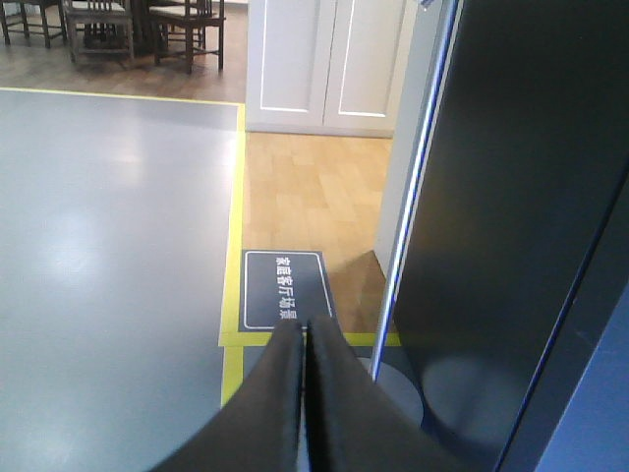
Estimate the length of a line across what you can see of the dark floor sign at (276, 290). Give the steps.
Physical size ≈ 29.7 cm
Opposite edges: (241, 290), (328, 290)
Size in pixels = 328 - 241 = 87 px
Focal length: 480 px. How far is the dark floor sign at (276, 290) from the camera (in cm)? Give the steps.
Depth = focal length × physical size / size in pixels = 480 × 29.7 / 87 = 163.9 cm
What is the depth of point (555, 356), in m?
0.74
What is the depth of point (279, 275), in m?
1.71
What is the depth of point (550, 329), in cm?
74.5
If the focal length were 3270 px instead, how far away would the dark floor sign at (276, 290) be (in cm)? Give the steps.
Depth = focal length × physical size / size in pixels = 3270 × 29.7 / 87 = 1116.3 cm
